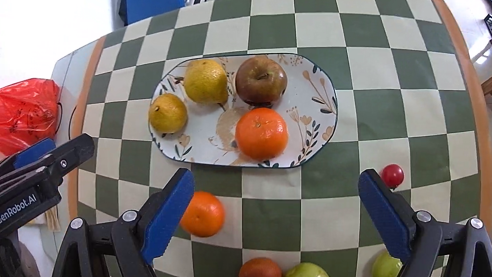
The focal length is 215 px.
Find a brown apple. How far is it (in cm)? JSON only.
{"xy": [262, 80], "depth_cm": 24.9}
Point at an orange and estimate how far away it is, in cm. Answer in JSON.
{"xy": [262, 133], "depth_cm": 23.5}
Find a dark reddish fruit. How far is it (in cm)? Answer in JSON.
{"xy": [260, 274], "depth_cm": 19.4}
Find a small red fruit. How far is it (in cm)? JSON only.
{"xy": [392, 174], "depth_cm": 23.6}
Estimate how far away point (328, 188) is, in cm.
26.2
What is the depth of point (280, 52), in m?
0.328
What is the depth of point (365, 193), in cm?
10.0
